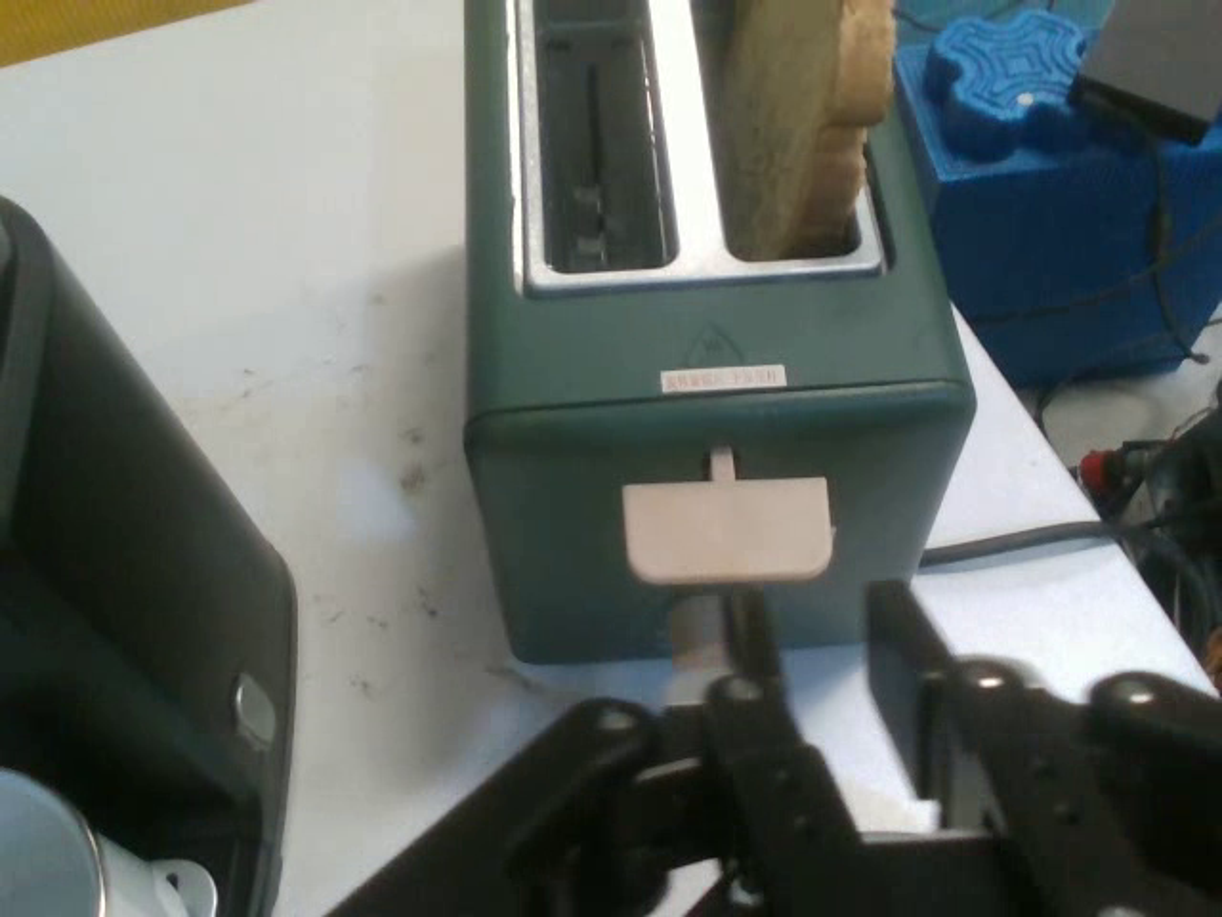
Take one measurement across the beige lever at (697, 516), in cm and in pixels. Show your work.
Physical size ~ 5.0 cm
Edges: (625, 516), (829, 516)
Size in pixels = 829 - 625 = 204 px
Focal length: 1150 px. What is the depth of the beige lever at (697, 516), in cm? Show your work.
Distance from the camera = focal length * physical size / size in pixels = 1150 * 5.0 / 204 = 28.2 cm
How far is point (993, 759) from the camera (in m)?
0.117
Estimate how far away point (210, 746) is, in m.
0.331
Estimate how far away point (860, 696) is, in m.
0.403
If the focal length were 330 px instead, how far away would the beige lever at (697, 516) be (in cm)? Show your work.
Distance from the camera = focal length * physical size / size in pixels = 330 * 5.0 / 204 = 8.1 cm
